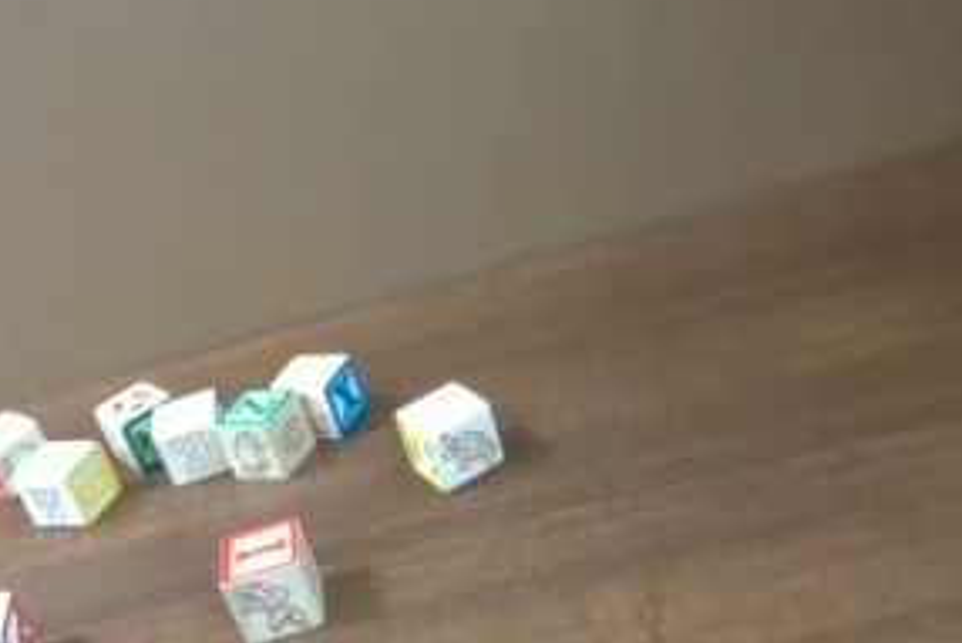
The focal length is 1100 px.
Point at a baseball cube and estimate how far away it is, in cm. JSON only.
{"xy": [264, 557], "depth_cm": 39.2}
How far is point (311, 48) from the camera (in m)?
0.563
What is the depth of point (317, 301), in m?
0.633
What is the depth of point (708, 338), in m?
0.506
